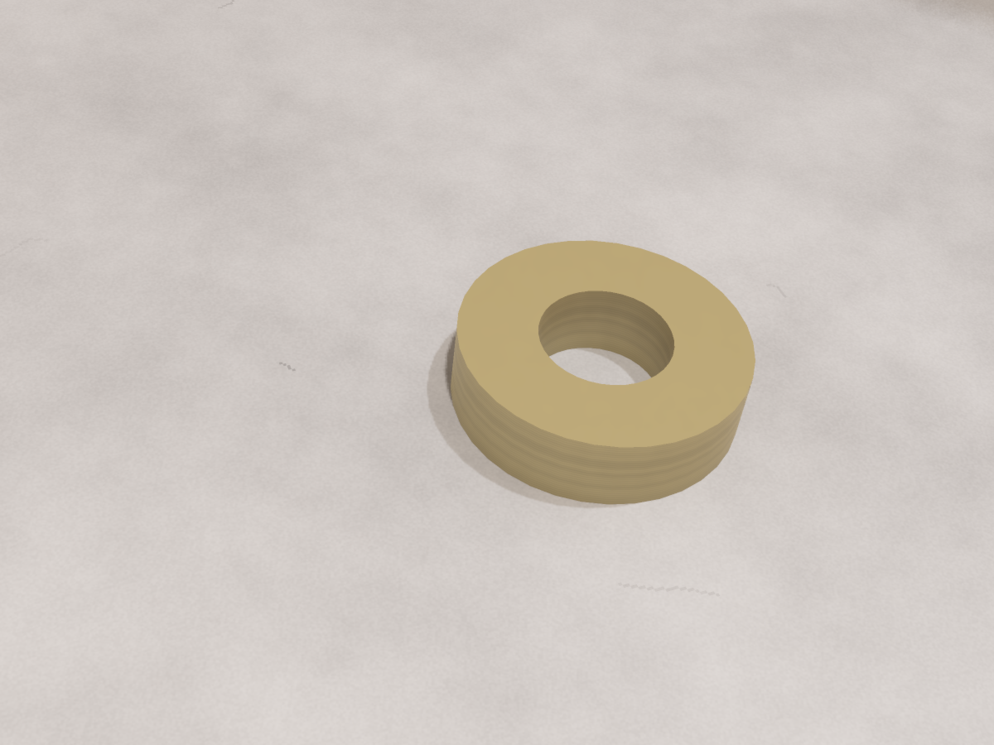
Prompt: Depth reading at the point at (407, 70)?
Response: Roughly 44 centimetres

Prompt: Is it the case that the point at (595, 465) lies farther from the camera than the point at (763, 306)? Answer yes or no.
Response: No

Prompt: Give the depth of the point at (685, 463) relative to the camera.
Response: Roughly 32 centimetres

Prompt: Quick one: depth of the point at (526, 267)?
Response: Roughly 35 centimetres

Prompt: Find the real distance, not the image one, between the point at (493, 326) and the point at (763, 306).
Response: Roughly 8 centimetres

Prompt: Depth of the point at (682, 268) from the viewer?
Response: Roughly 35 centimetres

